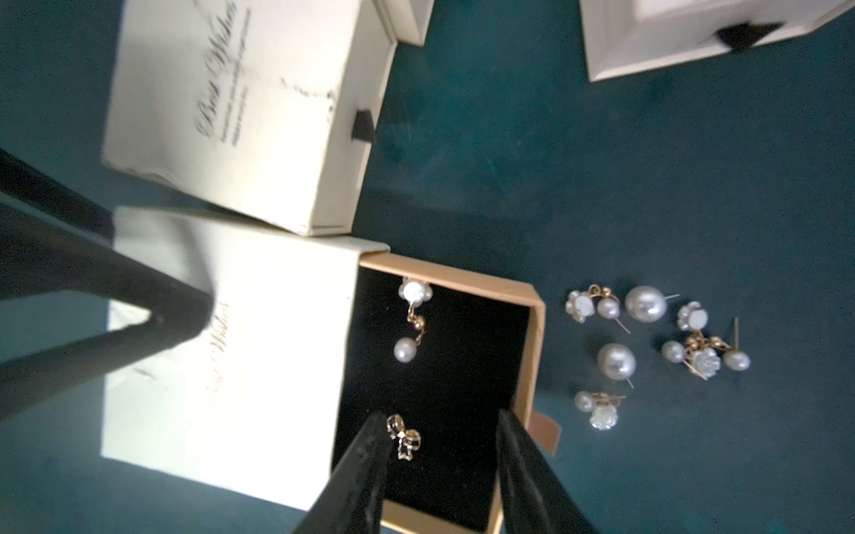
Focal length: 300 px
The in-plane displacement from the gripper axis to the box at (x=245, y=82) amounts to 0.062 meters to the left and 0.094 meters up.
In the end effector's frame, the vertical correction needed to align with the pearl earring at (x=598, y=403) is 0.022 meters down.
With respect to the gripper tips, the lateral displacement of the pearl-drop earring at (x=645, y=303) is 0.085 meters to the right.
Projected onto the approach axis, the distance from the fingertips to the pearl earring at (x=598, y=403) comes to 0.030 meters.
